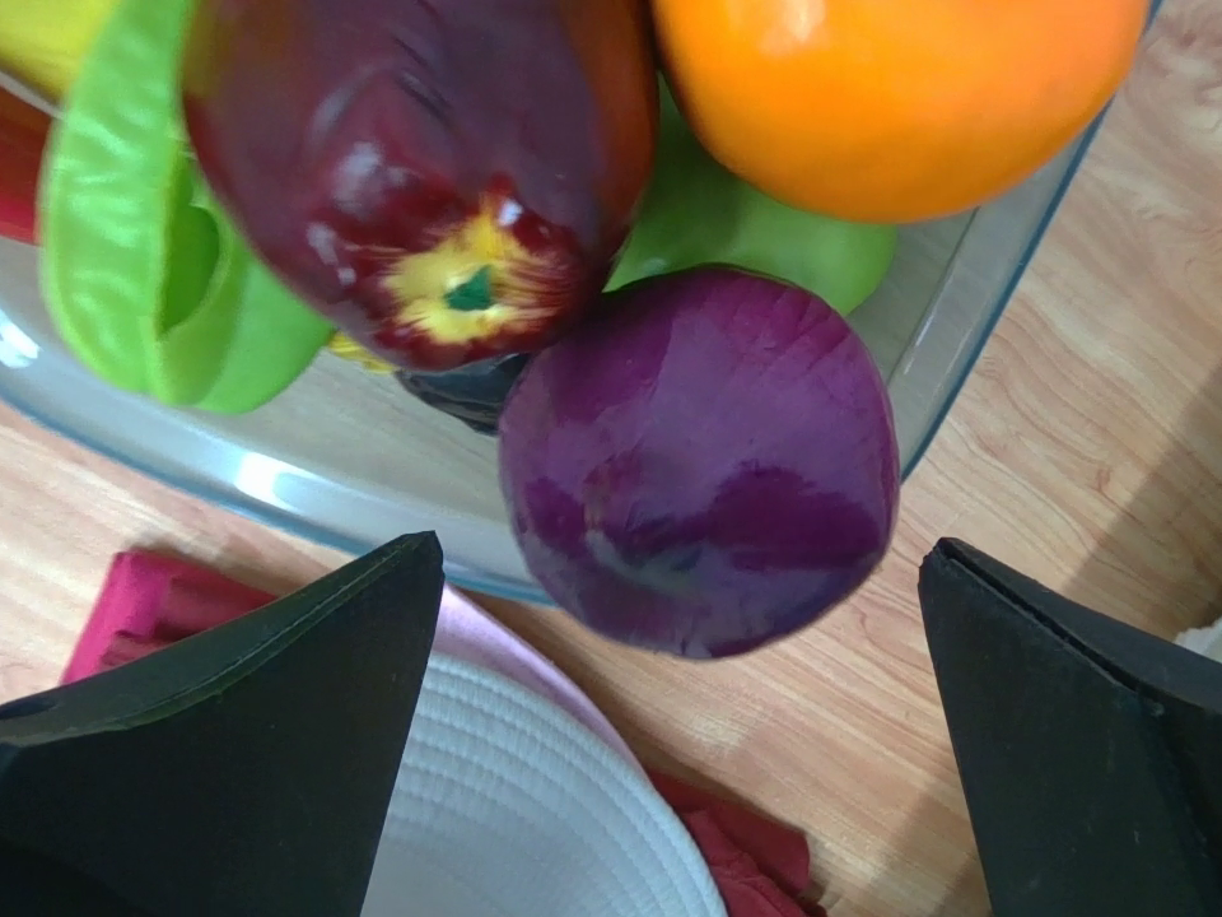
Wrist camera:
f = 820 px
the purple onion physical width: 7.2 cm
closer to camera (the dark red apple vs the purple onion): The dark red apple
the orange camera depth: 12.0 cm
